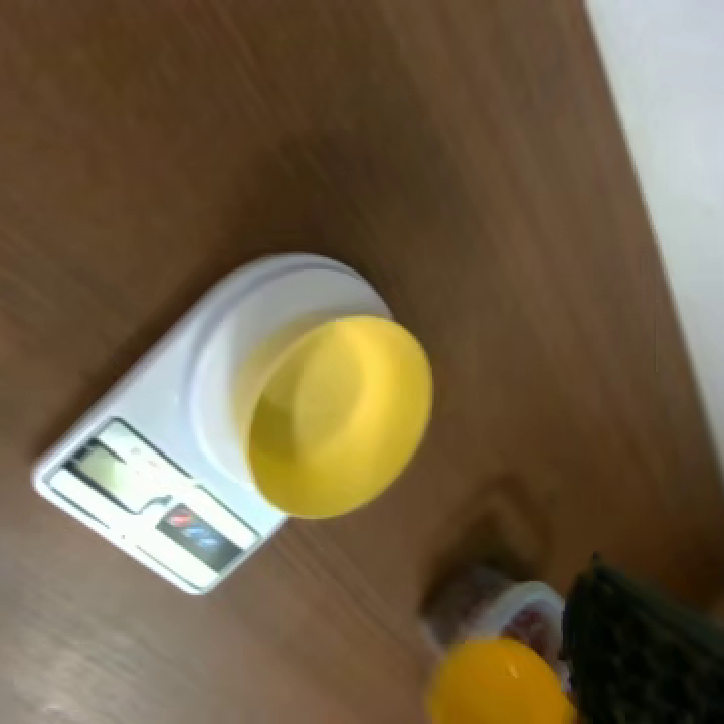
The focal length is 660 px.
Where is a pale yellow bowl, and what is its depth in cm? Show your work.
Pixel: (336, 383)
Opposite edges: (247, 435), (430, 398)
Apparent span = √((430 − 247)² + (435 − 398)²) = 187 px
Actual span ≈ 10.9 cm
Depth = focal length × actual span ÷ apparent span = 660 × 10.9 ÷ 187 = 38.5 cm
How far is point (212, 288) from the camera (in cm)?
38.8
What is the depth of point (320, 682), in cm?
54.7
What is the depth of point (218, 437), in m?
0.379
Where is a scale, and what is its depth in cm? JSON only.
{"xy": [143, 471], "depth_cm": 38.2}
